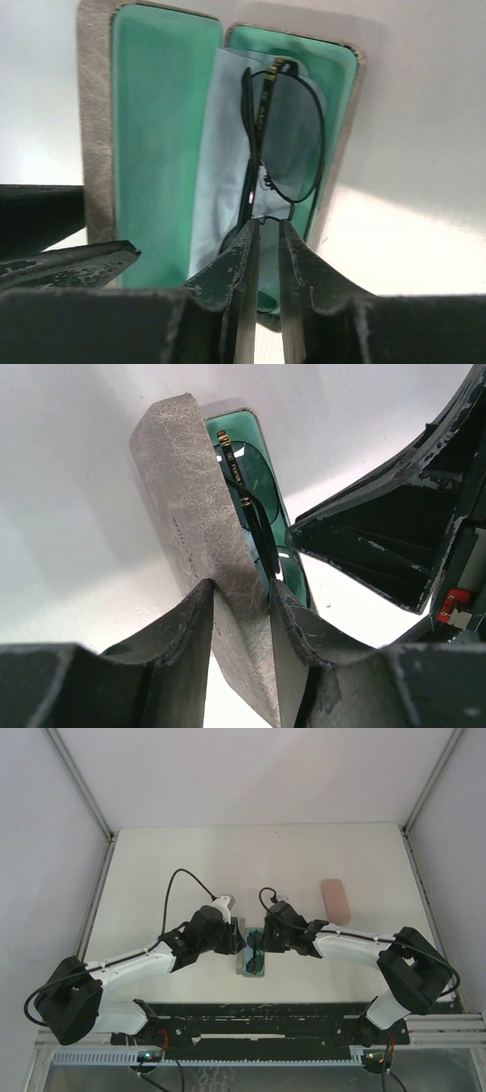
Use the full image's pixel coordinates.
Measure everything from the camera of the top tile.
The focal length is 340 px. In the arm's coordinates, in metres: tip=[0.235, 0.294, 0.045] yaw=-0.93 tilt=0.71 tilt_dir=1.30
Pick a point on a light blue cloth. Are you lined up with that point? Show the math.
Light blue cloth: at (222, 164)
Spot straight below the gripper: (297, 201)
Error right in the picture ≈ -0.039 m
Error up in the picture ≈ 0.018 m
Picture right, in the arm's axes = (cos(yaw), sin(yaw)) = (cos(-0.93), sin(-0.93)) = (0.598, -0.802)
Picture up, in the arm's axes = (-sin(yaw), cos(yaw)) = (0.802, 0.598)
Move = error right × picture right + error up × picture up = -0.039 × (0.598, -0.802) + 0.018 × (0.802, 0.598) = (-0.009, 0.042) m
New position = tip + move = (0.235, 0.294) + (-0.009, 0.042) = (0.226, 0.336) m
Distance to move = √((-0.009)² + 0.042²) = 0.043 m
Lined up (within 0.02 m)? 0.043 ≥ 0.02, so no
